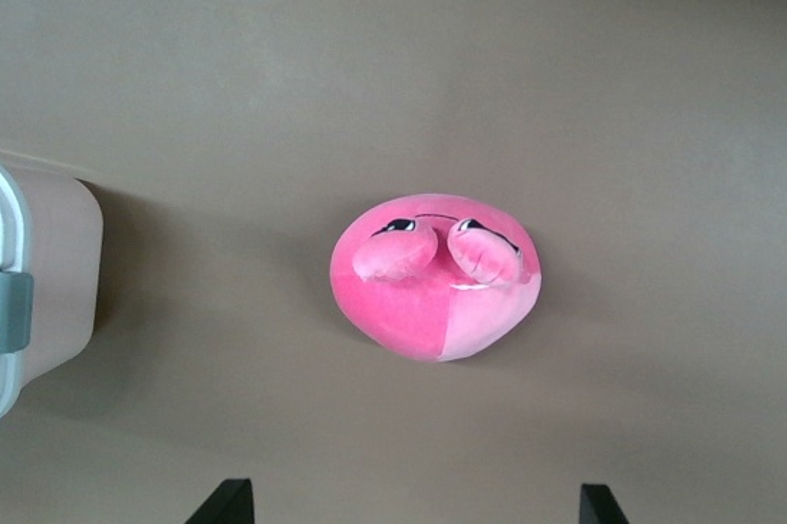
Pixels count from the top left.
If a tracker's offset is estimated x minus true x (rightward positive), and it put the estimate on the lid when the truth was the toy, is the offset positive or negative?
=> negative
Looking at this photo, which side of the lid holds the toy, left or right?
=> right
